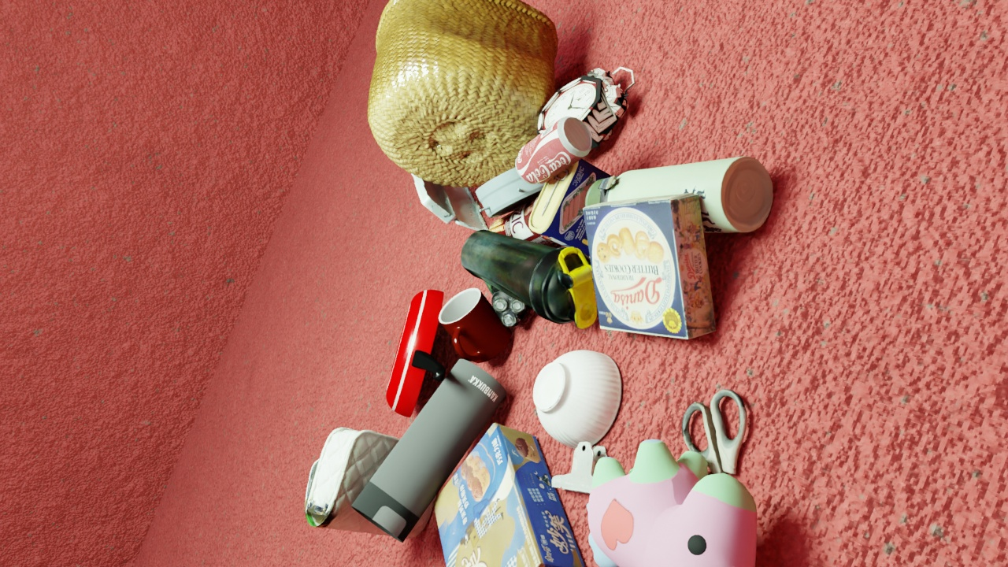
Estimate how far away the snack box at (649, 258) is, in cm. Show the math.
Edge pixels: (651, 198), (669, 338)
Actual span parallel to the image plane: about 15.1 cm
Apparent span = sqrt((669 - 651)^2 + (338 - 198)^2) = 141 px
Focal length: about 720 px
Depth = focal length * actual span / apparent span = 720 * 15.1 / 141 = 77.1 cm
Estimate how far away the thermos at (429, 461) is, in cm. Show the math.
Edge pixels: (486, 372), (375, 526)
Actual span parallel to the image plane: about 25.4 cm
Apparent span = sqrt((486 - 375)^2 + (526 - 372)^2) = 190 px
Depth = focal length * actual span / apparent span = 720 * 25.4 / 190 = 96.3 cm
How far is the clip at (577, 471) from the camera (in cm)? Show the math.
Edge pixels: (588, 442), (566, 490)
Actual span parallel to the image plane: about 5.9 cm
Apparent span = sqrt((588 - 566)^2 + (490 - 442)^2) = 53 px
Depth = focal length * actual span / apparent span = 720 * 5.9 / 53 = 80.2 cm
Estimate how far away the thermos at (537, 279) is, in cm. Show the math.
Edge pixels: (461, 264), (595, 291)
Actual span parallel to the image plane: about 18.0 cm
Apparent span = sqrt((595 - 461)^2 + (291 - 264)^2) = 137 px
Depth = focal length * actual span / apparent span = 720 * 18.0 / 137 = 94.6 cm
